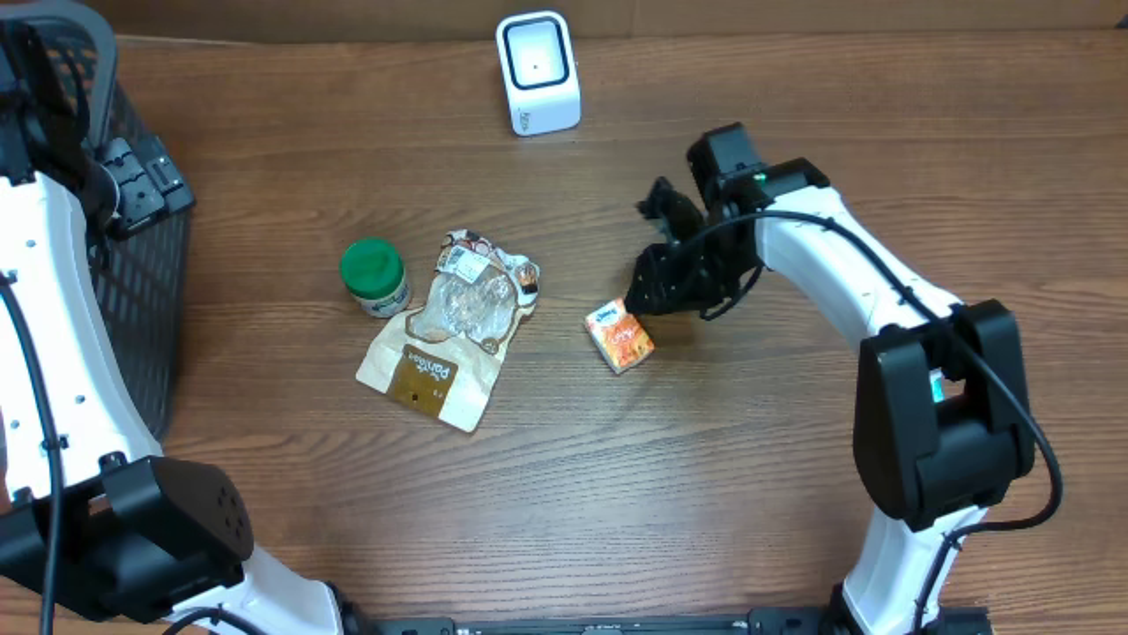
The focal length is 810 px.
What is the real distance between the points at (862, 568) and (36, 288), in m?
0.610
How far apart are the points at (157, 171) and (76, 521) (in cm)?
30.8
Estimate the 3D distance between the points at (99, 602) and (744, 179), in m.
0.534
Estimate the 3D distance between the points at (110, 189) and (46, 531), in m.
0.265
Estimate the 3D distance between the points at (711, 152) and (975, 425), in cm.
34.2
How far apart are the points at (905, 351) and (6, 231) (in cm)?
51.1
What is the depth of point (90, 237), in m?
0.623
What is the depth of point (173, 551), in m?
0.445
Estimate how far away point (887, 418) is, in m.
0.483
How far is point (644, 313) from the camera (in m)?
0.851
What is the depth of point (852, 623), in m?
0.690
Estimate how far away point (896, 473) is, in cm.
49.4
